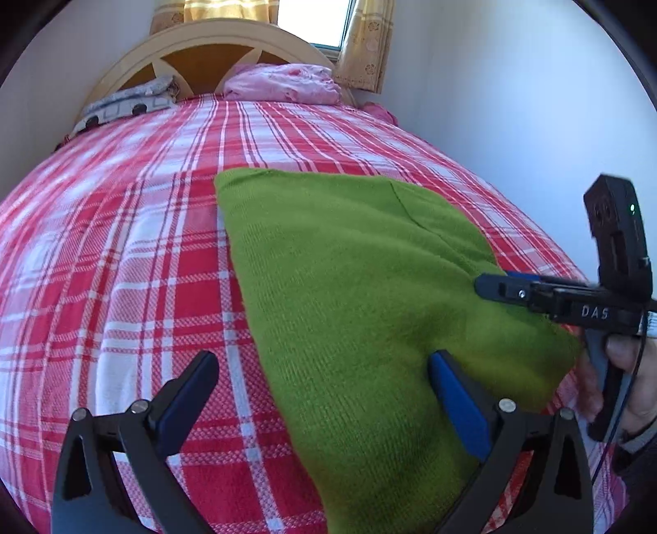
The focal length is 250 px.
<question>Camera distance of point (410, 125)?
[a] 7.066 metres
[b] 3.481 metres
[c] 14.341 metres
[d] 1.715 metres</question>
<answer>[d] 1.715 metres</answer>
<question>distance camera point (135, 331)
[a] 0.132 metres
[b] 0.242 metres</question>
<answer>[a] 0.132 metres</answer>
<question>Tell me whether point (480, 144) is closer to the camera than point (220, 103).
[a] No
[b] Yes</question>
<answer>[a] No</answer>
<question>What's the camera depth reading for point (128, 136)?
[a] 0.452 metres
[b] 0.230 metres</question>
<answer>[a] 0.452 metres</answer>
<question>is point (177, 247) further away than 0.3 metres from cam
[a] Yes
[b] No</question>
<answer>[b] No</answer>
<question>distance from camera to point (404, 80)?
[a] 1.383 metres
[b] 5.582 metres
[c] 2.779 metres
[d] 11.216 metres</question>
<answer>[a] 1.383 metres</answer>
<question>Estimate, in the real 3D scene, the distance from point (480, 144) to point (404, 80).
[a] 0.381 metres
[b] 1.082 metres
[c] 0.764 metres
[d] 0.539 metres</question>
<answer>[c] 0.764 metres</answer>
